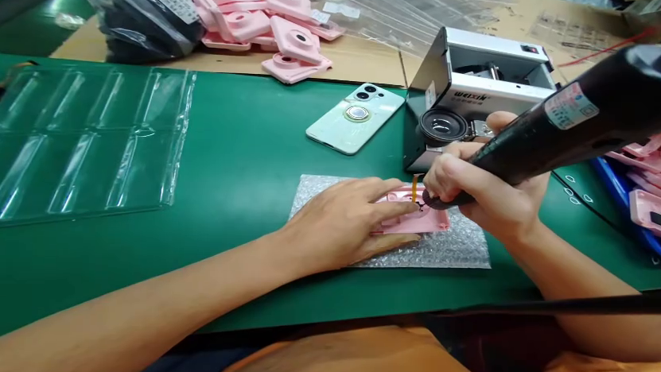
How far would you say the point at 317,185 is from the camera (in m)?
0.303

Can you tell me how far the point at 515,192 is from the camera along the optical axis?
133 millimetres

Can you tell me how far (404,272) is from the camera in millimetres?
263

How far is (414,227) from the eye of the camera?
0.890ft

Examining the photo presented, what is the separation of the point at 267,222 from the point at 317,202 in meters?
0.069

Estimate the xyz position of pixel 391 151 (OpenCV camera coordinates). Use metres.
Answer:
(0.084, -0.062, 0.328)

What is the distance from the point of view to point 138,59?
373 mm

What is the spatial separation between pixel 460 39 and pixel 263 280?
0.349 meters

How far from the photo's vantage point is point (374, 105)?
0.345 meters

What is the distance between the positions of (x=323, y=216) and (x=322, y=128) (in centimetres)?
16.7

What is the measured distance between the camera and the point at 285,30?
32.2 cm

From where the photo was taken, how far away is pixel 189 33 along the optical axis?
350 millimetres

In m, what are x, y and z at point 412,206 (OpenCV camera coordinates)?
(0.089, 0.030, 0.263)

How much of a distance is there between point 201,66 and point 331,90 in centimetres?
19.7

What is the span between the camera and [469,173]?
0.438 feet

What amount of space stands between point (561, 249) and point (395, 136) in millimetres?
244

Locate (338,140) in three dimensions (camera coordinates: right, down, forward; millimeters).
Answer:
(11, -79, 322)
